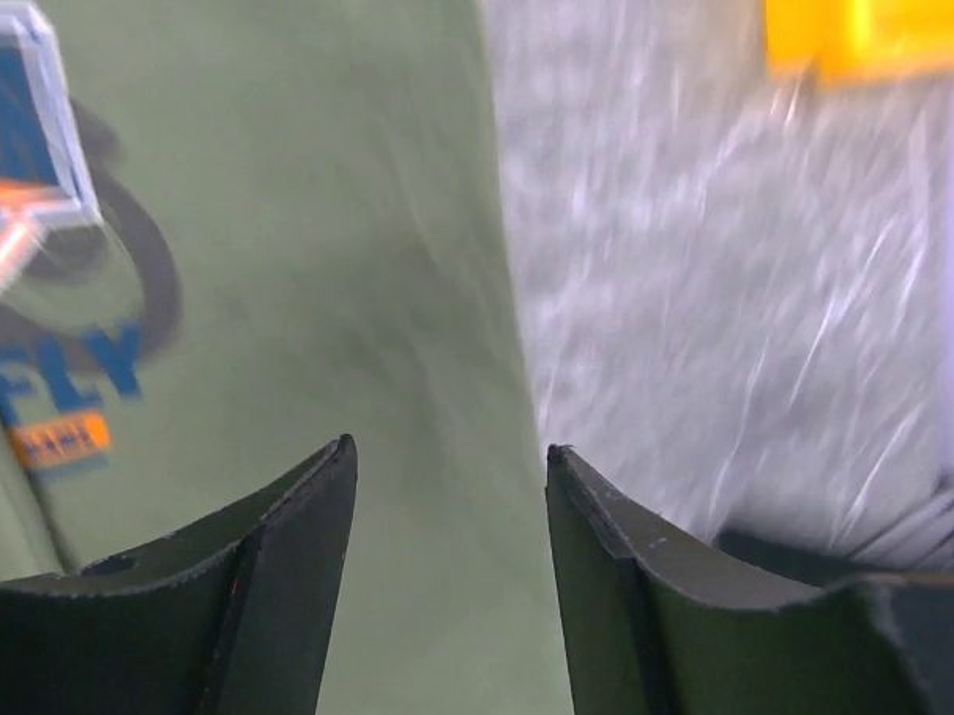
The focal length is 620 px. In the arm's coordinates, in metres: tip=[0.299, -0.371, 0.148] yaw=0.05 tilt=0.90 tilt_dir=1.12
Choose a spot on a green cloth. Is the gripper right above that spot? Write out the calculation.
Green cloth: pixel (309, 150)
Going straight down, the gripper lands at: (305, 392)
Error right in the image ≈ 0.003 m
Error up in the image ≈ 0.097 m
Image right, in the arm's axes = (cos(yaw), sin(yaw)) = (cos(0.05), sin(0.05)) = (0.999, 0.050)
Image up, in the arm's axes = (-sin(yaw), cos(yaw)) = (-0.050, 0.999)
Move = error right · image right + error up · image up = 0.003 · (0.999, 0.050) + 0.097 · (-0.050, 0.999) = (-0.002, 0.097) m
New position = tip + move = (0.299, -0.371) + (-0.002, 0.097) = (0.297, -0.274) m
Distance to move = √((-0.002)² + 0.097²) = 0.097 m
Lined up (within 0.02 m)? 0.097 ≥ 0.02, so no
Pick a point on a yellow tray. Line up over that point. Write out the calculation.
Yellow tray: pixel (857, 40)
Going straight down, the gripper lands at: (305, 392)
Error right in the image ≈ 0.252 m
Error up in the image ≈ 0.167 m
Image right, in the arm's axes = (cos(yaw), sin(yaw)) = (cos(0.05), sin(0.05)) = (0.999, 0.050)
Image up, in the arm's axes = (-sin(yaw), cos(yaw)) = (-0.050, 0.999)
Move = error right · image right + error up · image up = 0.252 · (0.999, 0.050) + 0.167 · (-0.050, 0.999) = (0.243, 0.179) m
New position = tip + move = (0.299, -0.371) + (0.243, 0.179) = (0.542, -0.192) m
Distance to move = √(0.243² + 0.179²) = 0.302 m
Lined up to begin with (within 0.02 m)? 0.302 ≥ 0.02, so no
